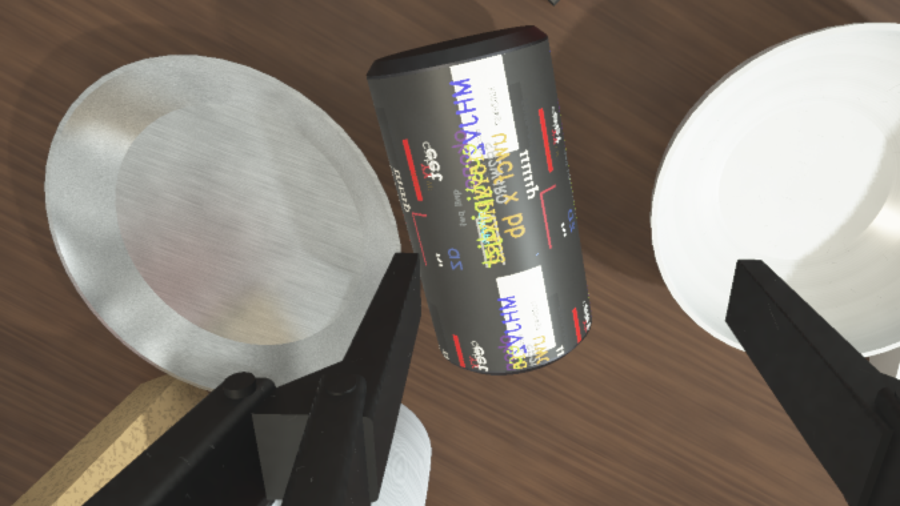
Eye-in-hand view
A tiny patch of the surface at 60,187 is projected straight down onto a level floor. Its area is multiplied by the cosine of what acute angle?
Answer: 42 degrees
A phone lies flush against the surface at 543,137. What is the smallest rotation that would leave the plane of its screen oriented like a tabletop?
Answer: 55 degrees
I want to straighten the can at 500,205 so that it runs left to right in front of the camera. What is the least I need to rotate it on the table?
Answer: 77 degrees
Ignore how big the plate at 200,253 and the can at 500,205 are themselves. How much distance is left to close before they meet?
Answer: 1.3 cm
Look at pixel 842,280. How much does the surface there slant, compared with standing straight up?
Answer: 61 degrees
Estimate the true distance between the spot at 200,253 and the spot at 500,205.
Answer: 17.5 cm
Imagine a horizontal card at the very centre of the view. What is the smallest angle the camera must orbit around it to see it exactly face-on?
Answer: 26 degrees
